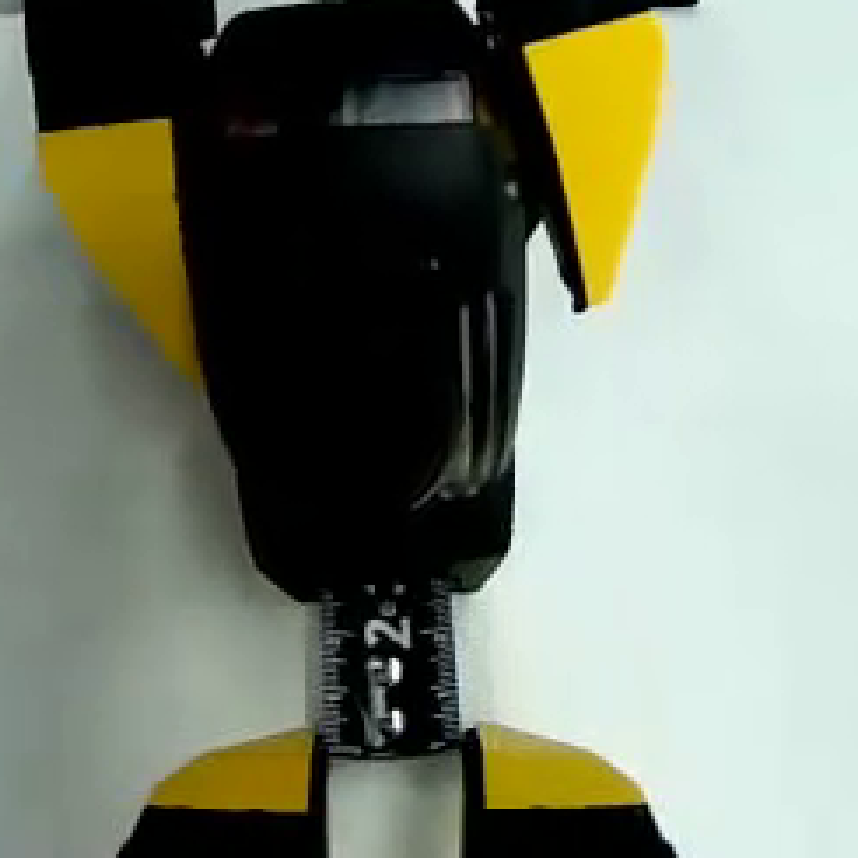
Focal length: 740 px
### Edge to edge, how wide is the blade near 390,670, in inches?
That'd be about 0.9 inches.

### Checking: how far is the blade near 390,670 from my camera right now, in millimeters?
116 millimeters, roughly.

